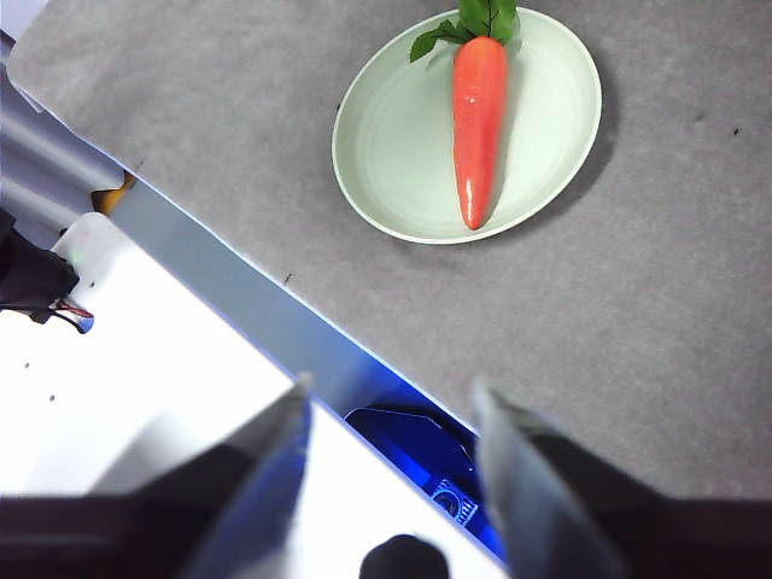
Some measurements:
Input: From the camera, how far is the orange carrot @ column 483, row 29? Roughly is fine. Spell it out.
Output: forty centimetres
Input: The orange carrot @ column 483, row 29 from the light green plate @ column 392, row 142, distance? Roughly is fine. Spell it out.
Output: eleven centimetres
